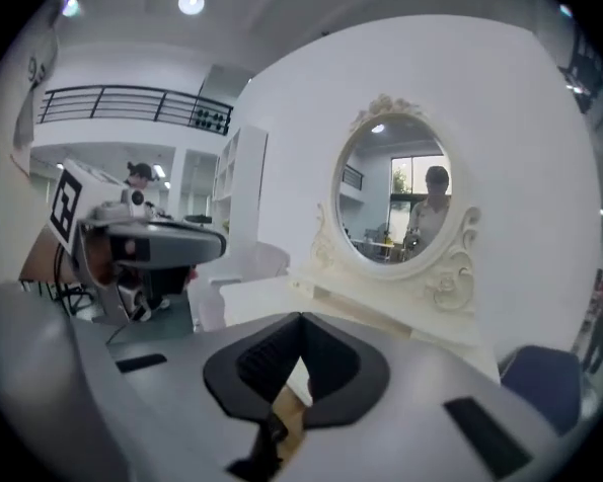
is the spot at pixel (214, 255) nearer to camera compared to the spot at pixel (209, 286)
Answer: Yep.
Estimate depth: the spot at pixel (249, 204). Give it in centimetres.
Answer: ~120.6 centimetres.
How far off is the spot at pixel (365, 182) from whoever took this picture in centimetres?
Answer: ~56.2 centimetres.
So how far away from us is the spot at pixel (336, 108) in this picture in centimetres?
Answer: ~59.0 centimetres.
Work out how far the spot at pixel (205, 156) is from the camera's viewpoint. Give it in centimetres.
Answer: ~236.8 centimetres.
